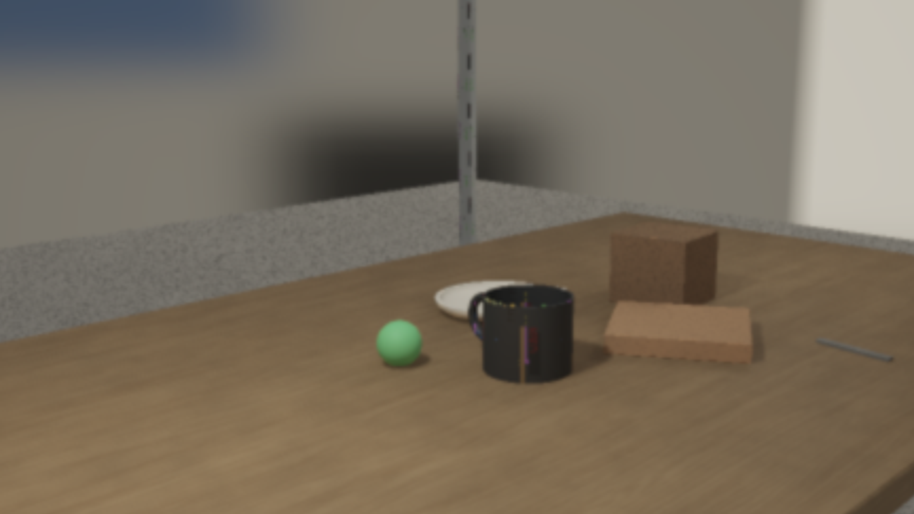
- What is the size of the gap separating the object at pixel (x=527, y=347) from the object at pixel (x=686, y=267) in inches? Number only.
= 8.4
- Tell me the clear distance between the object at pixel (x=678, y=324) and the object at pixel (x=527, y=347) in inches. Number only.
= 1.8
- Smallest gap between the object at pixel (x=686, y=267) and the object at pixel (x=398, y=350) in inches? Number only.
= 11.8
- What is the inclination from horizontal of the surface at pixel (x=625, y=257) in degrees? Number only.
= 90
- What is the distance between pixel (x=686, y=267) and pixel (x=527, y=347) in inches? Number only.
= 11.6
